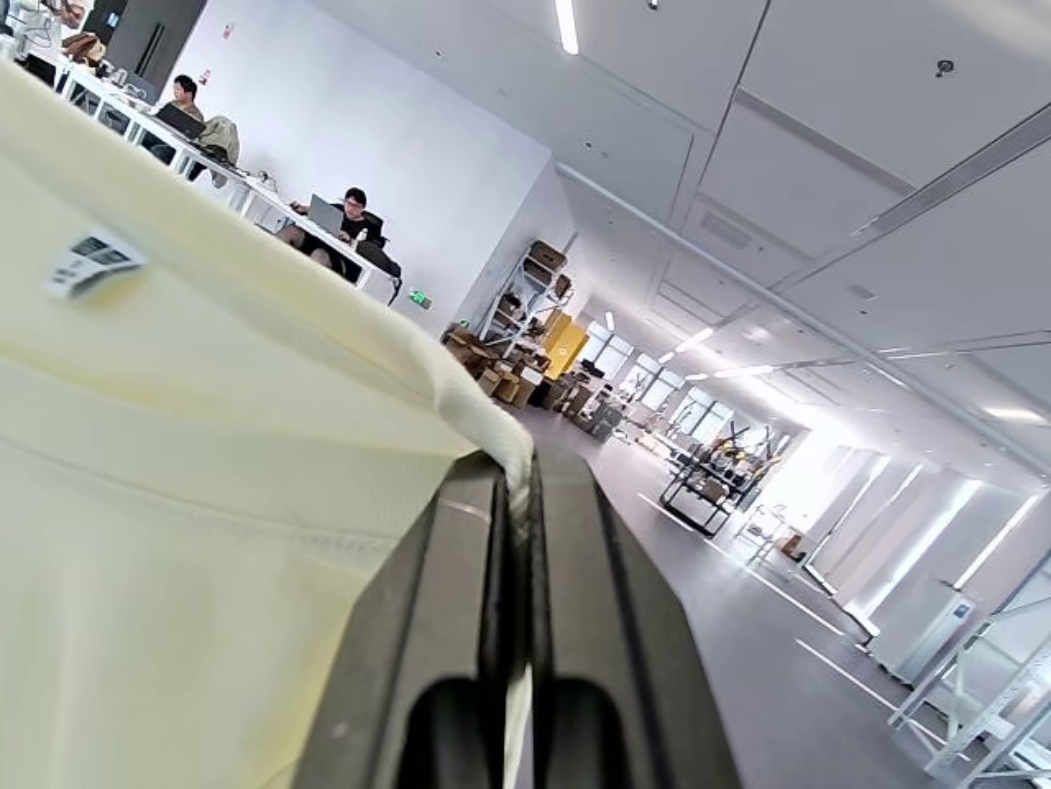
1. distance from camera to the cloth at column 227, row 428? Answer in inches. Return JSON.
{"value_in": 4.8}
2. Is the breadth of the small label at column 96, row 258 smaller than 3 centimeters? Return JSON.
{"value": true}
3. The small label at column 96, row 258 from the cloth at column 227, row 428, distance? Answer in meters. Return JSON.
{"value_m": 0.059}
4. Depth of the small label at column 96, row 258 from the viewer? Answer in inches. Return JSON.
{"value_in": 5.1}
